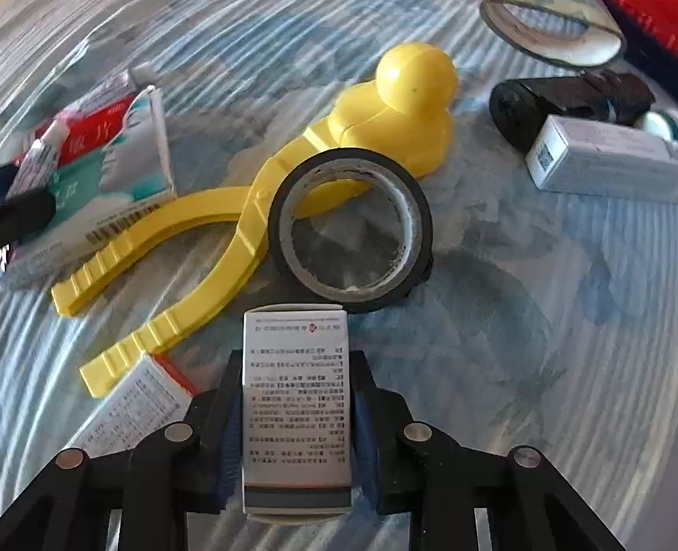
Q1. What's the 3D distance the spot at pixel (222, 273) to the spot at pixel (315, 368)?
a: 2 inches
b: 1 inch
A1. a: 2 inches

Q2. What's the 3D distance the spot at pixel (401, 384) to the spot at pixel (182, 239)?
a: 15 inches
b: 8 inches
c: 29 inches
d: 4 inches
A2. d: 4 inches

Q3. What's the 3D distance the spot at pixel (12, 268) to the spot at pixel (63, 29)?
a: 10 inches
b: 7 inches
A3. a: 10 inches

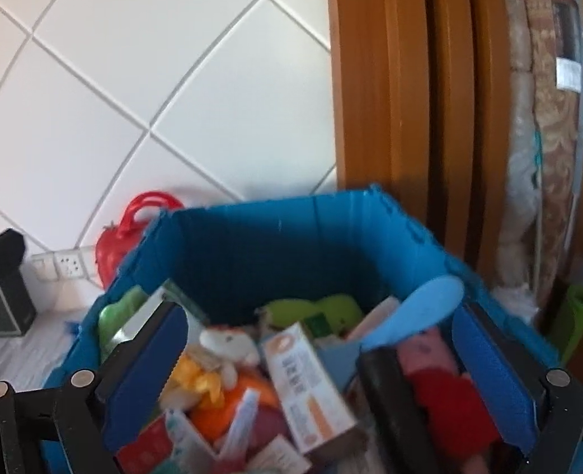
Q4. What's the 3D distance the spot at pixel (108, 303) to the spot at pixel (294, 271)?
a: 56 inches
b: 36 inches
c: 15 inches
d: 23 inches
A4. c: 15 inches

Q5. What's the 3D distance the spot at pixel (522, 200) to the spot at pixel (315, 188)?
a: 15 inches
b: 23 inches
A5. b: 23 inches

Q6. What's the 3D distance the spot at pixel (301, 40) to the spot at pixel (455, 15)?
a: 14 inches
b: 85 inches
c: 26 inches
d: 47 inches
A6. a: 14 inches

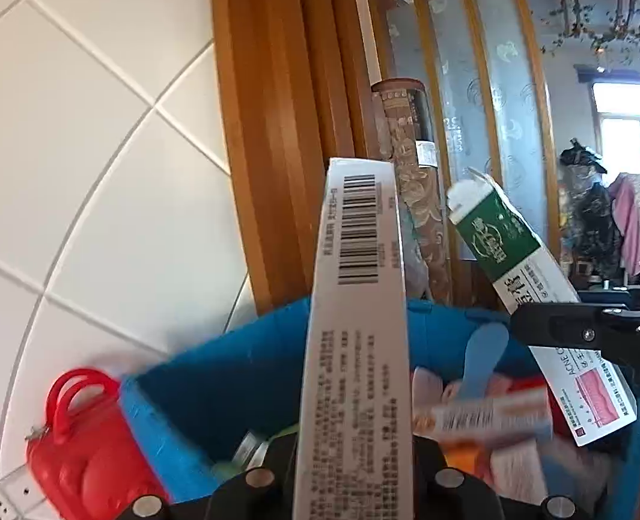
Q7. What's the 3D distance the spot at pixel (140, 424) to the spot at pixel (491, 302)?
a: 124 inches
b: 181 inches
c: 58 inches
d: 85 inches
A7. c: 58 inches

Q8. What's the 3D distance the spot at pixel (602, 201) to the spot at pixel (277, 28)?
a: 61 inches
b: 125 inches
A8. b: 125 inches

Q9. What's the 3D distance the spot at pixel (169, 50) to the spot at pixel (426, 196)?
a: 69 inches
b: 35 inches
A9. b: 35 inches

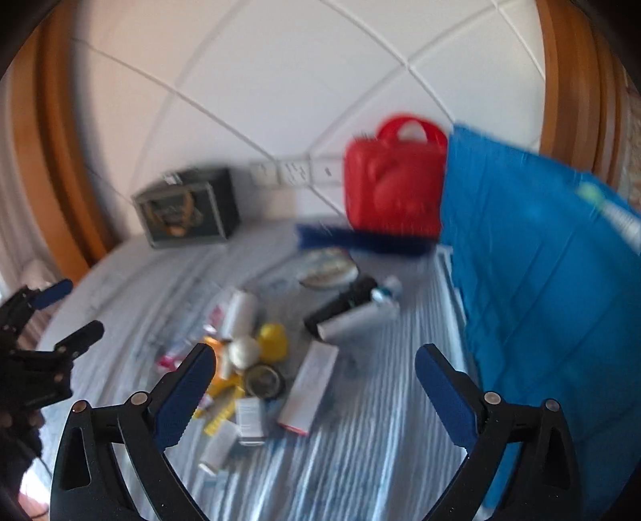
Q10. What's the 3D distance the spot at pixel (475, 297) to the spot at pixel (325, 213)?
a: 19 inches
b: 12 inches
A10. a: 19 inches

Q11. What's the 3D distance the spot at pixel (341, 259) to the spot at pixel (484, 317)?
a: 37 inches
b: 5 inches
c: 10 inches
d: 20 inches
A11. c: 10 inches

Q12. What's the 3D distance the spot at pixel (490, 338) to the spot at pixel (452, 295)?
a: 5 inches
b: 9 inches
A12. b: 9 inches

